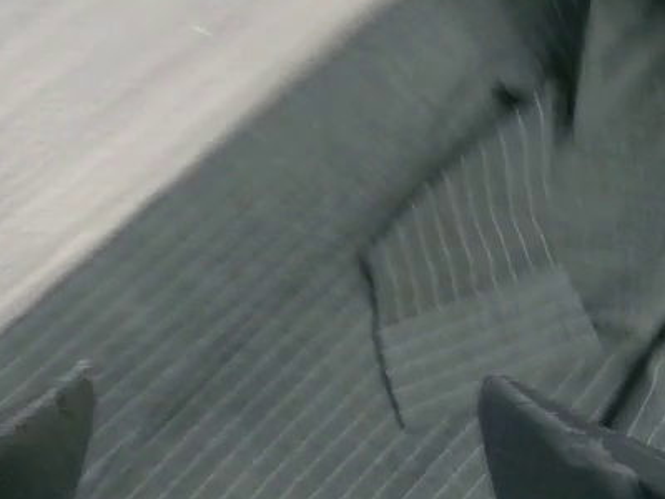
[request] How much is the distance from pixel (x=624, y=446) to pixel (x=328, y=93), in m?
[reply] Roughly 0.310 metres in a straight line.
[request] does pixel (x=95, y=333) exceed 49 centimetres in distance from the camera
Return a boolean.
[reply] False
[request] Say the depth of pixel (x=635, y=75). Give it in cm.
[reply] Looks like 40.7 centimetres.
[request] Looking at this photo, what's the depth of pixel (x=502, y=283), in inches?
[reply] About 14.5 inches.
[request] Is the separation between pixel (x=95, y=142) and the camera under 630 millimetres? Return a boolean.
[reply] True
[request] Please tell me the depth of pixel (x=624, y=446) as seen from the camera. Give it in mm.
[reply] About 98 millimetres.
